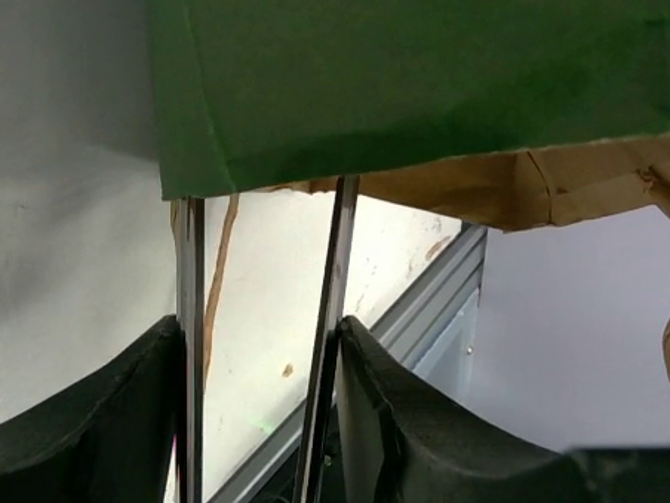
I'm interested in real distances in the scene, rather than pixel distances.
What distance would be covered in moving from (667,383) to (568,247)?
0.149 metres

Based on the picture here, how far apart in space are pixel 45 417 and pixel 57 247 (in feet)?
0.344

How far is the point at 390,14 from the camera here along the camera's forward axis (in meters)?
0.091

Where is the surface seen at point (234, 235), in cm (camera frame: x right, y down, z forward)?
(-4.3, -0.7, 24.8)

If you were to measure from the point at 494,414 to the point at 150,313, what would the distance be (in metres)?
0.529

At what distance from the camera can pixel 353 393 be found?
96 mm

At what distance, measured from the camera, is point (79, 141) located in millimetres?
171

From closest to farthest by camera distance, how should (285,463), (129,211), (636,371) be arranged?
(129,211) < (285,463) < (636,371)

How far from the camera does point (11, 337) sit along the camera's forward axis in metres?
0.169

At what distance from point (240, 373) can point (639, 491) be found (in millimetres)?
257

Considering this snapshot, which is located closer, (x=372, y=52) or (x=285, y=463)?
(x=372, y=52)

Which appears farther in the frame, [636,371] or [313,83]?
[636,371]

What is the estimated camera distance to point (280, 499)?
32.1cm

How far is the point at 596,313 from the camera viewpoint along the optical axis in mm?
543

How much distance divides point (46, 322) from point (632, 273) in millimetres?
477

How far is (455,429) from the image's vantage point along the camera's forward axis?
83mm

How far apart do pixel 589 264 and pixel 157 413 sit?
500 millimetres

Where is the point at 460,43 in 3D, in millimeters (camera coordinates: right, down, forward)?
(19, -32, 89)

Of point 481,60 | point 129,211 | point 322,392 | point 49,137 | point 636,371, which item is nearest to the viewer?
point 481,60

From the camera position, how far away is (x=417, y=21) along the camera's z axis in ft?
0.295

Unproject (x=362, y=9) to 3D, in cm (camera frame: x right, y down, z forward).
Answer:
(0.4, -3.9, 9.2)

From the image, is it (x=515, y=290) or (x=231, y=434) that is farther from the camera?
(x=515, y=290)

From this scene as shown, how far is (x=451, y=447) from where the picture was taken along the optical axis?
74 mm
